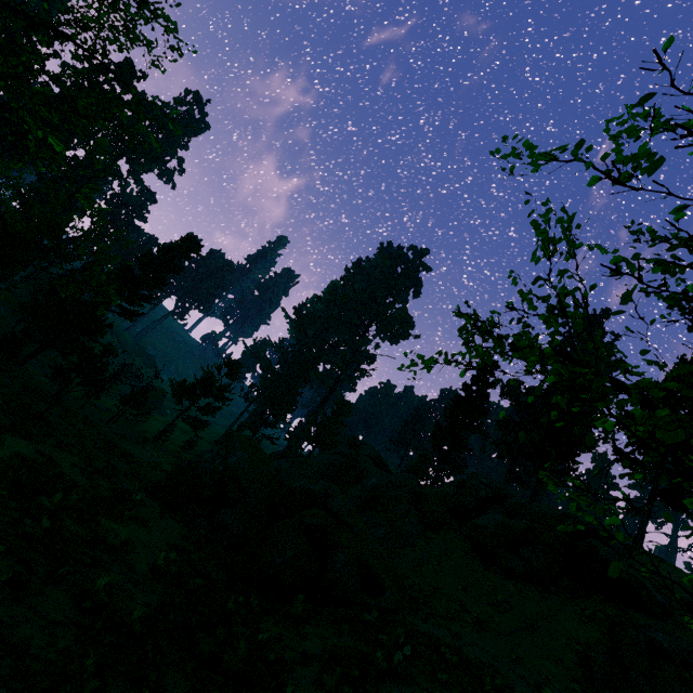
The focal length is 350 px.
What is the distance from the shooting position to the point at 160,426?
56688mm

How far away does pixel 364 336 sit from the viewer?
7331cm

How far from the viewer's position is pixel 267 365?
69.9m

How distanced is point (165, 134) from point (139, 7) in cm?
7884

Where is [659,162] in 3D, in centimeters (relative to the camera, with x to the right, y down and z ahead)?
(256, -150, 283)

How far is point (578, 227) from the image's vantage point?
162 inches

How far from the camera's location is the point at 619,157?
3043 millimetres

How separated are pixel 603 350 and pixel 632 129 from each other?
90.6 inches

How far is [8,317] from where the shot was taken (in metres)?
50.0

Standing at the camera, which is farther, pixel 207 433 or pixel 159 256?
pixel 207 433

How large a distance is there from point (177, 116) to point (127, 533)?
86.4 meters

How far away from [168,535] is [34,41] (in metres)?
81.2

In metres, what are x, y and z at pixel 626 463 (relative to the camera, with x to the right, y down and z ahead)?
(3.19, 1.34, 3.95)

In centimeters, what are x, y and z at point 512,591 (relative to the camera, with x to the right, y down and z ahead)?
(745, 1100, 1554)

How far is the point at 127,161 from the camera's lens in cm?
7262

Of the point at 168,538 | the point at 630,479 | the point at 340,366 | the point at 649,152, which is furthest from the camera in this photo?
the point at 340,366

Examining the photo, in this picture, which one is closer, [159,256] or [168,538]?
[168,538]

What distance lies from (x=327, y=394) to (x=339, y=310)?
56.9 ft

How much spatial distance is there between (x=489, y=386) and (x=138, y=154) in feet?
240

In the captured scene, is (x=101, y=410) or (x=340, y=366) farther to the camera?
(x=340, y=366)

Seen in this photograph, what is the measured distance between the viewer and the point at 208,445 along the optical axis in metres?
62.9

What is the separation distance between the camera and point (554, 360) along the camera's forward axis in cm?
335

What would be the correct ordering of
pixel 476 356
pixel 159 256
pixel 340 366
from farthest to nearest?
pixel 340 366 → pixel 159 256 → pixel 476 356
